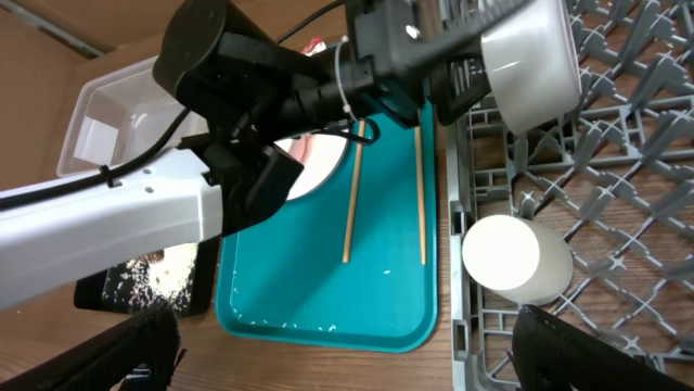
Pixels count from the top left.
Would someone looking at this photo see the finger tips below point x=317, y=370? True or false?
false
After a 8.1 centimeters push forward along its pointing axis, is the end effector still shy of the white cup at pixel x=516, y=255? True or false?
true
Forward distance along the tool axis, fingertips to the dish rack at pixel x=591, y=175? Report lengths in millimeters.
241 millimeters
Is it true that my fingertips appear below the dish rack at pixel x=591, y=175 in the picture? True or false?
true
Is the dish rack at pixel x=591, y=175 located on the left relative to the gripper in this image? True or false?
false
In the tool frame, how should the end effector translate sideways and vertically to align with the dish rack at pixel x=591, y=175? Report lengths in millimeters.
right: 235 millimeters / down: 51 millimeters
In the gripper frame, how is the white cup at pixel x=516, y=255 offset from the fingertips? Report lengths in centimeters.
right: 12.6 centimeters / down: 7.7 centimeters / forward: 14.4 centimeters
